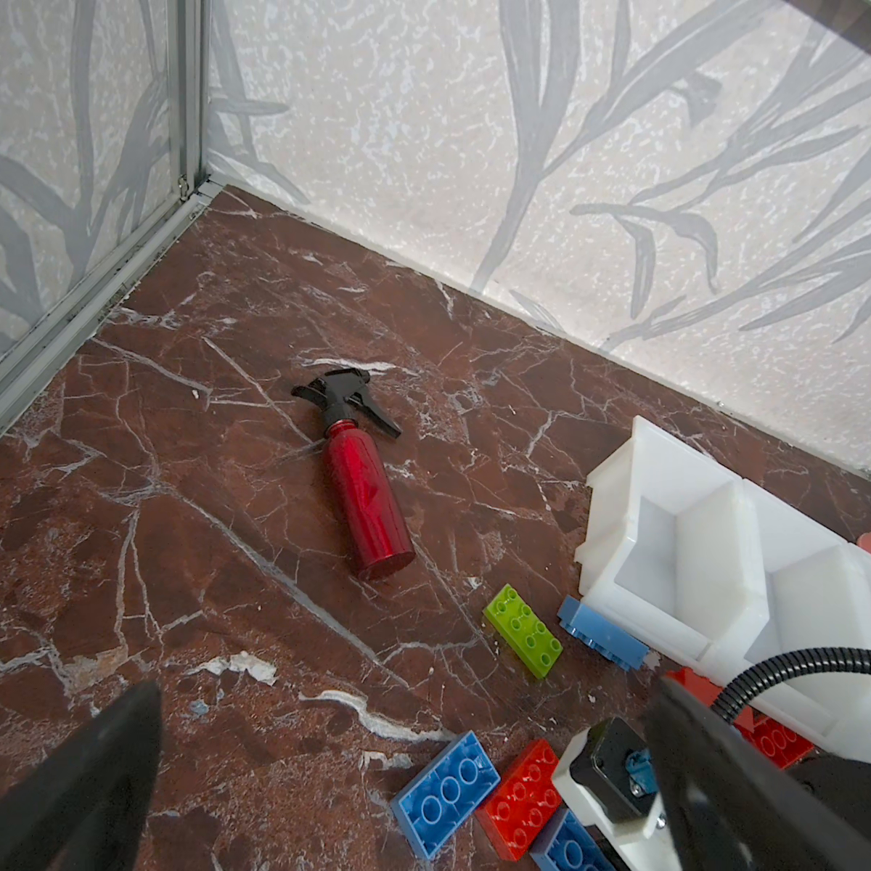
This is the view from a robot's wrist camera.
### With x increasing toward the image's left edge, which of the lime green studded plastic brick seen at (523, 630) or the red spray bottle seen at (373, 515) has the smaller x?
the lime green studded plastic brick

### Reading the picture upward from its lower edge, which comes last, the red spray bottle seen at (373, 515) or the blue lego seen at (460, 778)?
the red spray bottle

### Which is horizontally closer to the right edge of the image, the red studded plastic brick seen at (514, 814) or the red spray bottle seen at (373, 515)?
the red studded plastic brick

